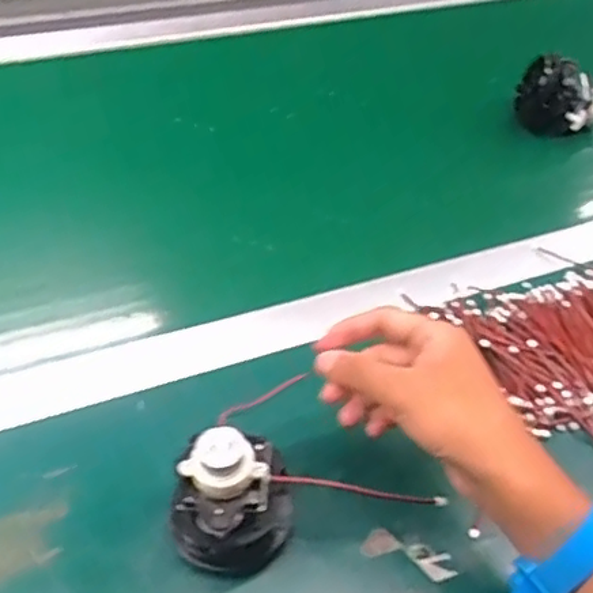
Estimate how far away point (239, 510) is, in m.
0.391
